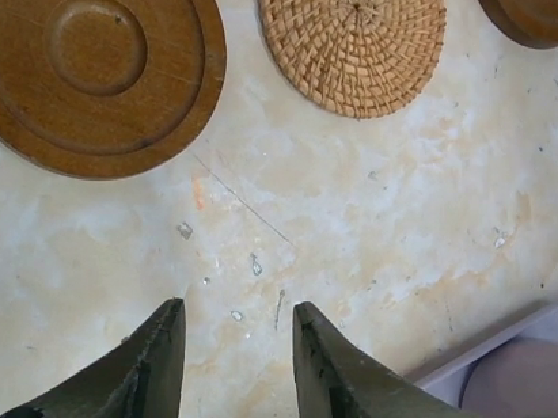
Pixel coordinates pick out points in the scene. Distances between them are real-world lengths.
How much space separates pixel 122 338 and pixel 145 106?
3.92 inches

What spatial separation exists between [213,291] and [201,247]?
2.1 cm

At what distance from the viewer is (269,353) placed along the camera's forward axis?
0.829 ft

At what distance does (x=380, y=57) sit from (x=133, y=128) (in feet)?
0.43

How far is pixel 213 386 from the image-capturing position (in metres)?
0.24

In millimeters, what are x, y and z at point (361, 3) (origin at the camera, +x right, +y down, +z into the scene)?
(40, -101, 272)

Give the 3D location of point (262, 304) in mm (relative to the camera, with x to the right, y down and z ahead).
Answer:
(-8, 46, 252)

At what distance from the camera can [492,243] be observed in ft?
1.03

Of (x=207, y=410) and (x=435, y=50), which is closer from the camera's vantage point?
(x=207, y=410)

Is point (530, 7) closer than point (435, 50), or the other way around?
point (435, 50)

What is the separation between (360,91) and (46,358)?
0.19 meters

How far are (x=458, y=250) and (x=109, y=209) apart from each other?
19.2 cm

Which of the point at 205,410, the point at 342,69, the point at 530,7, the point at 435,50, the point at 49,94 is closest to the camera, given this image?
the point at 49,94

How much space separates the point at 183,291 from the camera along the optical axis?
0.771ft

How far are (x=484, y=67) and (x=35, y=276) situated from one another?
0.26 m

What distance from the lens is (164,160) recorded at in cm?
22.2

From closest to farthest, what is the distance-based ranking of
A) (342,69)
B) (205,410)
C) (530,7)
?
(205,410) → (342,69) → (530,7)

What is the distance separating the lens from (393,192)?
28.5cm

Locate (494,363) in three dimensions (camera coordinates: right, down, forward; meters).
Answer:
(0.118, 0.085, 0.293)

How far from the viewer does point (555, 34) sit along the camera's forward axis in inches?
12.73

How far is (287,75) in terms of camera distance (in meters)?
0.26

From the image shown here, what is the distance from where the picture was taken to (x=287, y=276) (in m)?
0.26

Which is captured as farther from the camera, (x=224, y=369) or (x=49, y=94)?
(x=224, y=369)
